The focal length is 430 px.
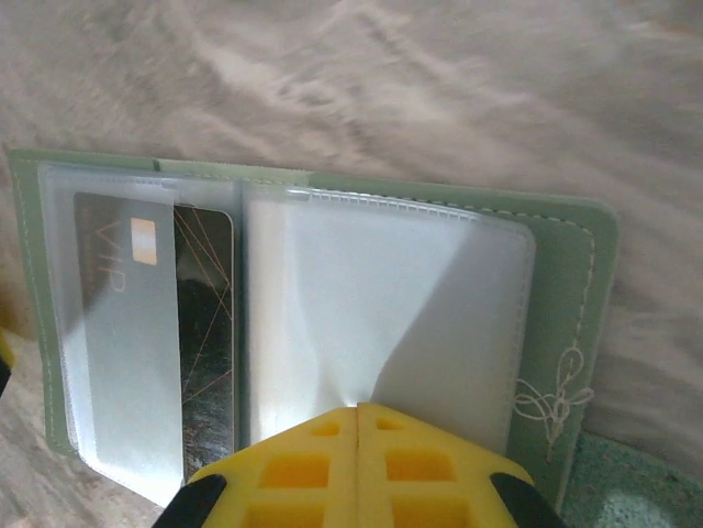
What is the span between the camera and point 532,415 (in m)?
0.082

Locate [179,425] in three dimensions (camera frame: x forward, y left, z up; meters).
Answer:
(0.121, 0.049, -0.045)

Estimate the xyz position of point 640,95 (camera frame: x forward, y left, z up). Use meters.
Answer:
(0.066, -0.045, 0.026)

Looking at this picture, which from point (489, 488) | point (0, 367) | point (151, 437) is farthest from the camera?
point (0, 367)

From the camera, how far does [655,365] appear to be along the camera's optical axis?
7.1cm

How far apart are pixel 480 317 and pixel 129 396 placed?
108 mm

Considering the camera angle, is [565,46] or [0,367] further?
[0,367]

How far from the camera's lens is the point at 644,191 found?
0.068 metres

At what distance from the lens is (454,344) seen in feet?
0.278

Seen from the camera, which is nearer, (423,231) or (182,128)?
(423,231)

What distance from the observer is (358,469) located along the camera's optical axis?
6.5 cm

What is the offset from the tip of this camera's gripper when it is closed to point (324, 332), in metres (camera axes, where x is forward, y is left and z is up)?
(0.003, 0.007, 0.020)

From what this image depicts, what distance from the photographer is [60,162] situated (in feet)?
0.425

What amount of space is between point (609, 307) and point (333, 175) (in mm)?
58

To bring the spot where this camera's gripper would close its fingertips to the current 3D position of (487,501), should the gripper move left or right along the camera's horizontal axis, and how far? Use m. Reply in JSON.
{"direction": "right", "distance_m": 0.017}

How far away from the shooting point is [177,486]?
127 mm

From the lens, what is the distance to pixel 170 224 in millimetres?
109

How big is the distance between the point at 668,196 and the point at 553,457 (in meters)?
0.051

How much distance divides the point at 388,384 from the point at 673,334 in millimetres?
53

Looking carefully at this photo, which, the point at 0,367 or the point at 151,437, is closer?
the point at 151,437

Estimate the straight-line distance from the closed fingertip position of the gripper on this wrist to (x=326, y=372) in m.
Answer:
0.014

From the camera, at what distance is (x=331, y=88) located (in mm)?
88

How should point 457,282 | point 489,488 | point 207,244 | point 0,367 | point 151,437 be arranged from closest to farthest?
point 489,488
point 457,282
point 207,244
point 151,437
point 0,367

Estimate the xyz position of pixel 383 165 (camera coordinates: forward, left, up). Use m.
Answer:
(0.086, -0.006, 0.020)

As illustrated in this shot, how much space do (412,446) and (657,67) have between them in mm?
71

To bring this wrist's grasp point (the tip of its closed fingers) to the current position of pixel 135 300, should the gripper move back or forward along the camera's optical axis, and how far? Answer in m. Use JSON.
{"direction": "forward", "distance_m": 0.026}
